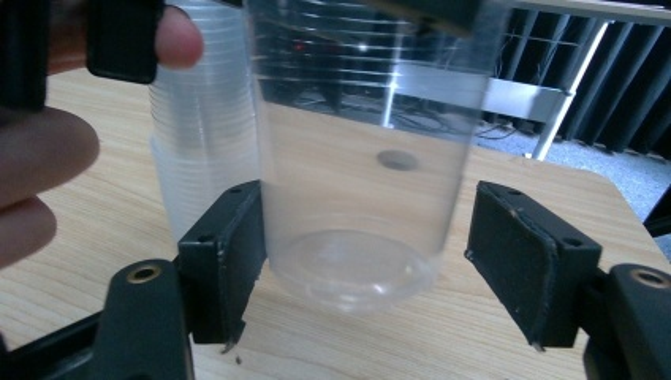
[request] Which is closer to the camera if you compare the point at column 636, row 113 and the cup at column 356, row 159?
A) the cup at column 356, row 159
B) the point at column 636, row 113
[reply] A)
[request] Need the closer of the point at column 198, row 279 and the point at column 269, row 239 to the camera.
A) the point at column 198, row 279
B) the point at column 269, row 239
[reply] A)
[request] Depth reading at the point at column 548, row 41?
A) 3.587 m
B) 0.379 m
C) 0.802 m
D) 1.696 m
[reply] D)
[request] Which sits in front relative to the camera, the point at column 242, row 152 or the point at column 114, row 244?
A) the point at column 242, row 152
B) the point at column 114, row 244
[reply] A)
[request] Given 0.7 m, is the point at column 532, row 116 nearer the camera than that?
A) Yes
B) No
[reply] B)
